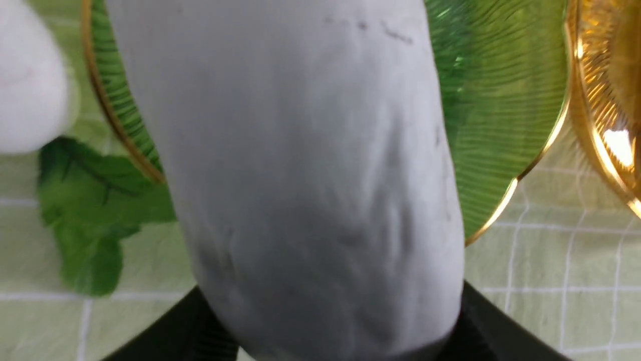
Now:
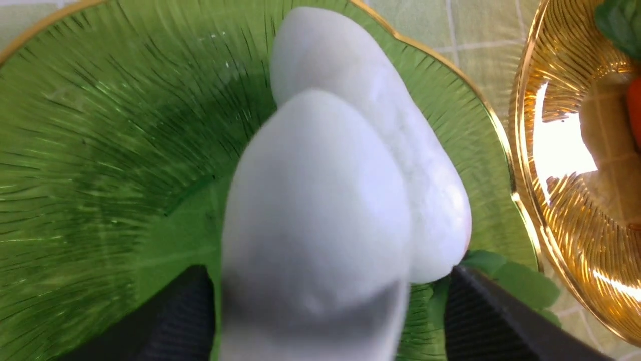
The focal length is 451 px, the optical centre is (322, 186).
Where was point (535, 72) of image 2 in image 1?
out of view
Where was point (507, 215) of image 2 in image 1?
[551, 45]
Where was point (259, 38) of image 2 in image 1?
out of view
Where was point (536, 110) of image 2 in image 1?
out of view
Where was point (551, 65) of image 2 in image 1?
out of view
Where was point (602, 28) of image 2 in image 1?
out of view
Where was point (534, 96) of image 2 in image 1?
out of view
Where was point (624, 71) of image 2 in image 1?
out of view
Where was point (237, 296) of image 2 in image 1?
moved
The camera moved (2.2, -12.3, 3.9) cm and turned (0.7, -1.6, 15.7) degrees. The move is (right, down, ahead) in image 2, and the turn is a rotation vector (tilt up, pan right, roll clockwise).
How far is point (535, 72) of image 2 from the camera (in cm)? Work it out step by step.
Match in image 1: out of view, so can't triangulate
Depth by eye ~ 23.9 cm
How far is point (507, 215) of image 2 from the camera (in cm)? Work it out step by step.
Match in image 1: (551, 45)
Lens distortion: small
With the camera's turn undone = (551, 45) rotated by (-0.7, 1.6, -15.7) degrees = (519, -10)
Disparity in y = -10 - 215 = -225 px
Pixels from centre = -10 - 186 = -196 px
Depth = (focal length * move down - pixels from centre * move ahead) / disparity = (451 * (-12.3) - (-196) * 3.9) / (-225) = (-5547.3 - (-764.4)) / (-225) = -4782.9 / (-225) = 21.3 cm
